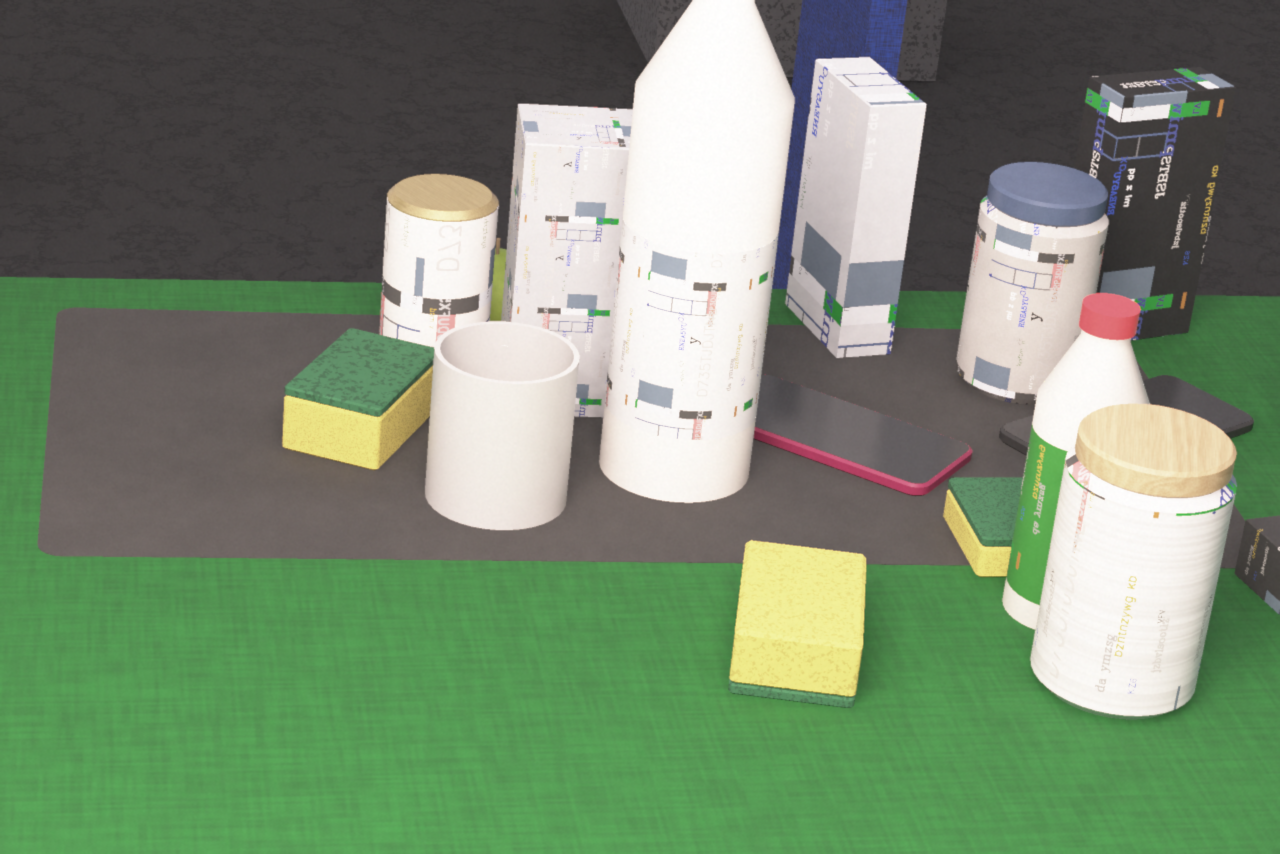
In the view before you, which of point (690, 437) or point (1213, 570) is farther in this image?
point (690, 437)

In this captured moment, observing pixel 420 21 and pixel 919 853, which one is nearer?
pixel 919 853

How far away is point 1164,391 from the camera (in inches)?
72.34

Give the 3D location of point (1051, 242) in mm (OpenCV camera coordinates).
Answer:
(250, -112, 1765)

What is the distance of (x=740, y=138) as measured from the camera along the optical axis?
61.59 inches

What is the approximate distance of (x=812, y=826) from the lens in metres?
1.378

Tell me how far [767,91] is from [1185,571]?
34.6 centimetres

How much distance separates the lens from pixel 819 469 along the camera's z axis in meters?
1.714

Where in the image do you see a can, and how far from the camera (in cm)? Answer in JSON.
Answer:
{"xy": [437, 257], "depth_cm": 170.5}

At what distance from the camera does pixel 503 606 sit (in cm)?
153.7

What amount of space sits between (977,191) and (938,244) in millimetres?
223

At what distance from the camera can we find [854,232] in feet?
5.960

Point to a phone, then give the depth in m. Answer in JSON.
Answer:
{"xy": [855, 438], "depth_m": 1.736}

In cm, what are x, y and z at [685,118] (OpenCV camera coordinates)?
(2.4, -16.6, 156.0)

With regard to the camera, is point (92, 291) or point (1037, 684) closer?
point (1037, 684)

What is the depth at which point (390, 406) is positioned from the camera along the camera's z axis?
5.429ft

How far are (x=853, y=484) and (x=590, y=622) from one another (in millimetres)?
238

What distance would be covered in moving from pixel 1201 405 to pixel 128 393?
66.3cm

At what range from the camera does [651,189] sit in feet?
5.211
